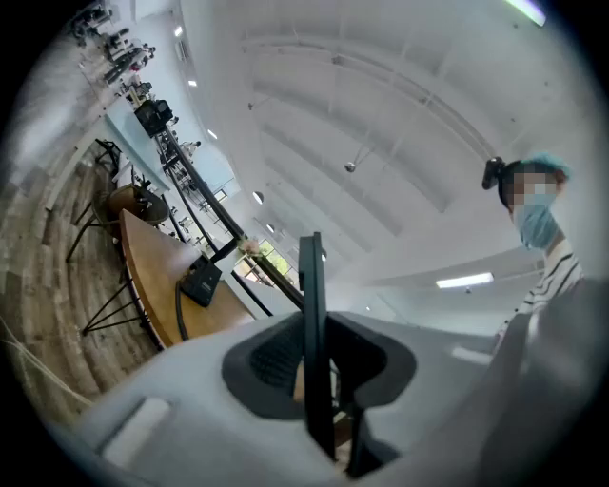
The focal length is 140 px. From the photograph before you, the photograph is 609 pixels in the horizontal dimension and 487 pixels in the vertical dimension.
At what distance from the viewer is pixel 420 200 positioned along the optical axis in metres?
2.400

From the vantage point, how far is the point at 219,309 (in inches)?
22.82

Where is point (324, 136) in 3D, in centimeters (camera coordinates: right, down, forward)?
(37.8, -265.5, 308.4)

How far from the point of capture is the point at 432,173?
6.408 feet

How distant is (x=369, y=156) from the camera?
8.612 feet

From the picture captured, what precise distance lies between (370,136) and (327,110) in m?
1.163

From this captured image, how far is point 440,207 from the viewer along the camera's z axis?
2.176 meters

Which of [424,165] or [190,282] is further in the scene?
[424,165]

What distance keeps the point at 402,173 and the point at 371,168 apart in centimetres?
68.6

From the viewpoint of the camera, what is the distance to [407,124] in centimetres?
171.3

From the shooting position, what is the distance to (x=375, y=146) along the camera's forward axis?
242.4cm

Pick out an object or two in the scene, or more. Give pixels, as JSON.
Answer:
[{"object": "handset", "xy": [311, 313]}]

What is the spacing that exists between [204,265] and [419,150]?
323.3 cm

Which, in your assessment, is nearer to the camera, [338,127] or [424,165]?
[424,165]

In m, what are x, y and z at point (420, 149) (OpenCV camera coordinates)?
(1.922, -1.621, 1.858)

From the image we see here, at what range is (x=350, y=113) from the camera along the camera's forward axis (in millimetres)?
2258

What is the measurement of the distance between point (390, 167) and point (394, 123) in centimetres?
85.6

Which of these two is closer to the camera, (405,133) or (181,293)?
(181,293)
